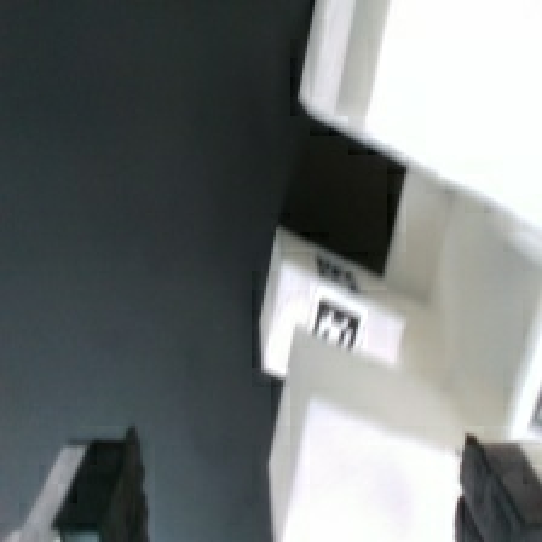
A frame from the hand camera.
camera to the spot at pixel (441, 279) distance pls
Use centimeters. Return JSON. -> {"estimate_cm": 19.0}
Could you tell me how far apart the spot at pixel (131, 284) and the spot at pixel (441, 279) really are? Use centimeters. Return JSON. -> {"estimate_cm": 15.4}
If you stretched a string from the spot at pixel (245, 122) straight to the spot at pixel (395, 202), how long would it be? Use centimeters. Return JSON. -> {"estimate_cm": 8.0}
